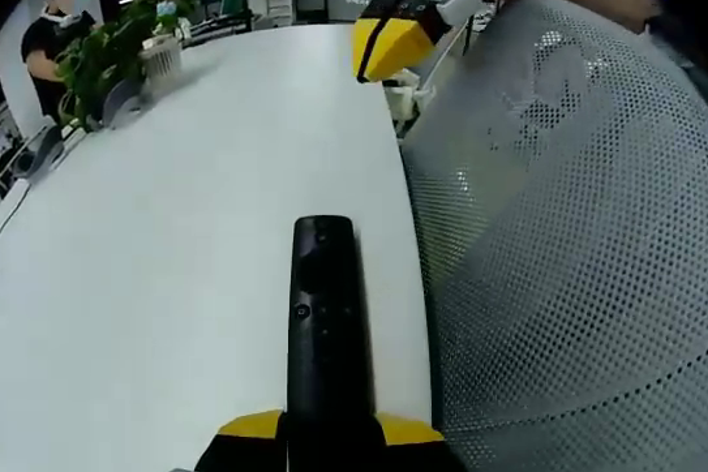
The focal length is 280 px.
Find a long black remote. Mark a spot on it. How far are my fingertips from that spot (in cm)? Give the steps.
Where the fingertips would meet: at (329, 384), depth ≈ 12.4 cm
Long black remote: at (329, 423), depth ≈ 10.6 cm
Ahead = object depth - fingertip depth = 10.6 - 12.4 = -1.8 cm
Right of the fingertips ≈ 0.0 cm
Down from the fingertips ≈ 1.1 cm
Straight-line distance = sqrt(ahead^2 + right^2 + down^2) = sqrt((-1.8)^2 + 0.0^2 + 1.1^2) = 2.1 cm
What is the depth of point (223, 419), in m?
0.122
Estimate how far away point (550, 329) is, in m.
0.093
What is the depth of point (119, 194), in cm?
22.4
